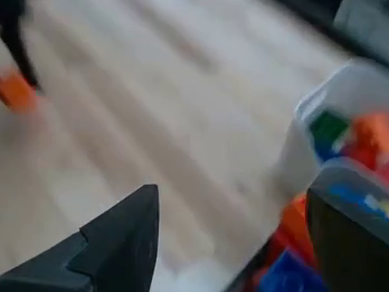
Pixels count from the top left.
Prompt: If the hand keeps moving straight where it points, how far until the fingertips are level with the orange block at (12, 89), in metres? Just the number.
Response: 0.227

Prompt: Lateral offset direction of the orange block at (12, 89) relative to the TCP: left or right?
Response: left

